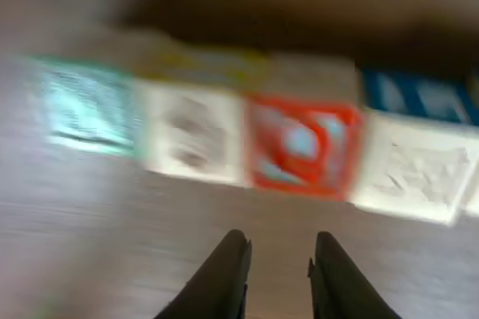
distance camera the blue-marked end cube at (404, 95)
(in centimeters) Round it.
11 centimeters

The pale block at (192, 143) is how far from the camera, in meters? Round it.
0.11 meters

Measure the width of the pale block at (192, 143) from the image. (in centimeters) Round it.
3 centimeters

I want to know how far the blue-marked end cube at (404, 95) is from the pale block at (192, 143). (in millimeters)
62 millimeters

